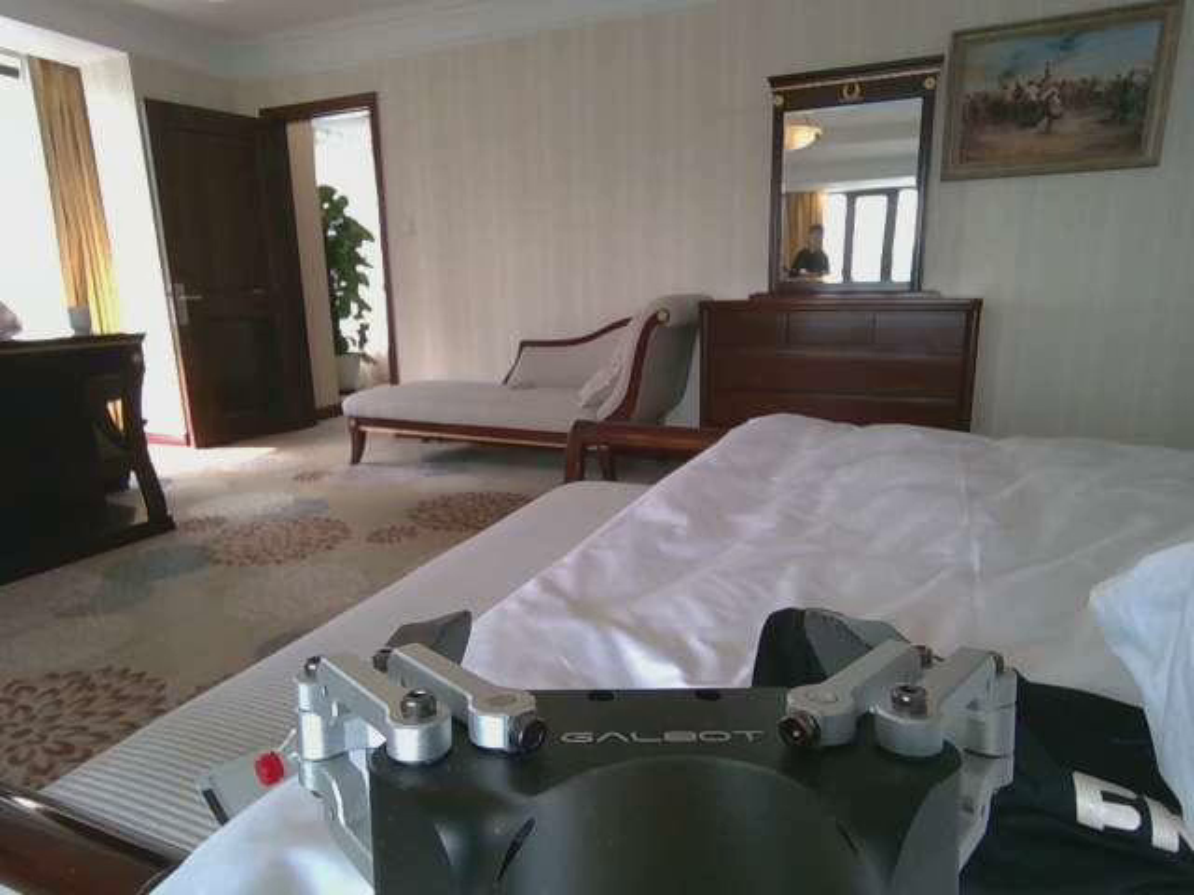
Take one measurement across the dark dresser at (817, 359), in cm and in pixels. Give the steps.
Actual size ~ 111.1 cm
Endpoints: (701, 358), (973, 362)
Size in the image = sqrt((973 - 701)**2 + (362 - 358)**2) = 272 px
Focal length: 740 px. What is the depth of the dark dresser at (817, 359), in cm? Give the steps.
Depth = focal length * actual size / size in the image = 740 * 111.1 / 272 = 302.3 cm
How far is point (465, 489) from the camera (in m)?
3.46
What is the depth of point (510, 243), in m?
4.09
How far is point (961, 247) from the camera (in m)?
3.24
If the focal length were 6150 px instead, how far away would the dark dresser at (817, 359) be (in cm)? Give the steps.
Depth = focal length * actual size / size in the image = 6150 * 111.1 / 272 = 2512.0 cm
